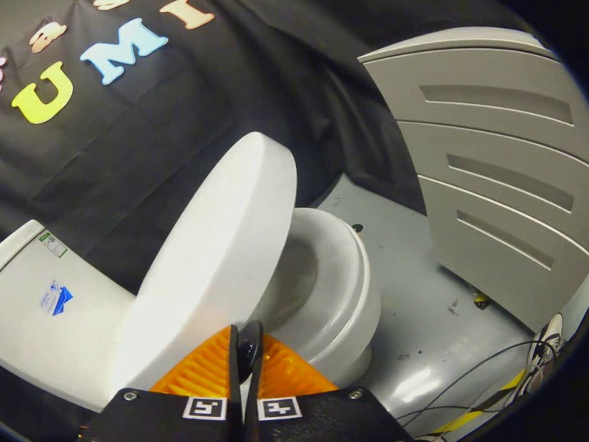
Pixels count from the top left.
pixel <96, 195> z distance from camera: 79.8 centimeters
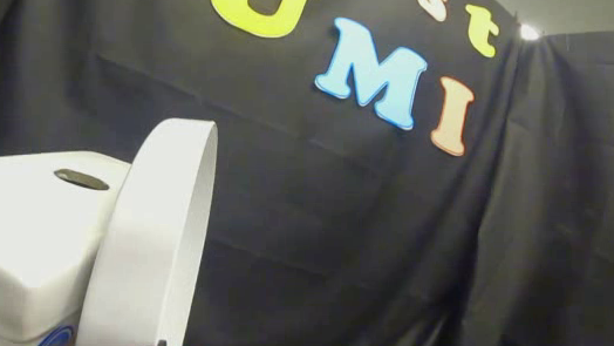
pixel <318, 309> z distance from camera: 119.3 centimeters
